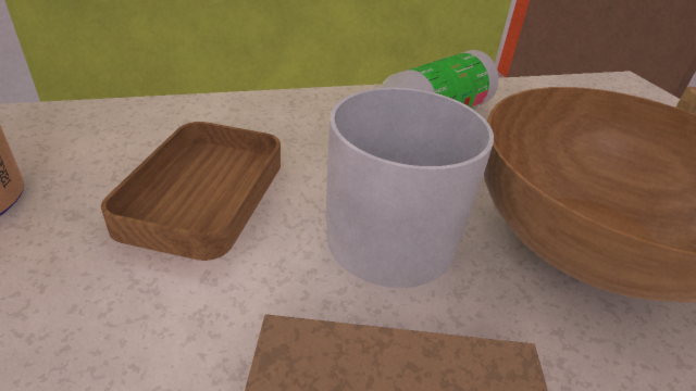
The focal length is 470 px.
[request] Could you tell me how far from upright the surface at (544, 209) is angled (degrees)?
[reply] about 2 deg
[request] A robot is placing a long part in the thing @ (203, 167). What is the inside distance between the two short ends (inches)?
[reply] about 4.4 inches
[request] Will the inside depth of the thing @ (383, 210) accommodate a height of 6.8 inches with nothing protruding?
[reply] no
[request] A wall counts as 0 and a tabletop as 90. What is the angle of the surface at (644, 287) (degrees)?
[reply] about 23 deg
